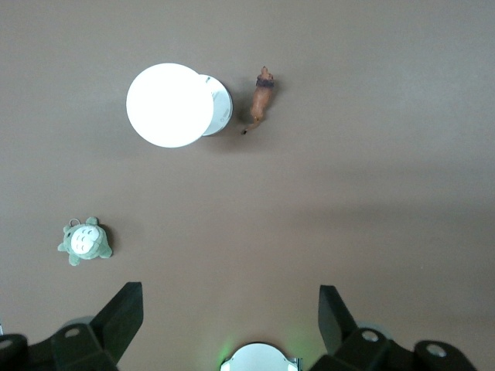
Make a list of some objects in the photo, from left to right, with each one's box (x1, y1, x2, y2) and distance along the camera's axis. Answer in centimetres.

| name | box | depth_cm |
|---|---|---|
| green plush toy keychain | [58, 217, 112, 266] | 63.2 |
| white round lamp | [126, 63, 232, 148] | 40.3 |
| brown dog figurine | [241, 66, 275, 134] | 54.1 |

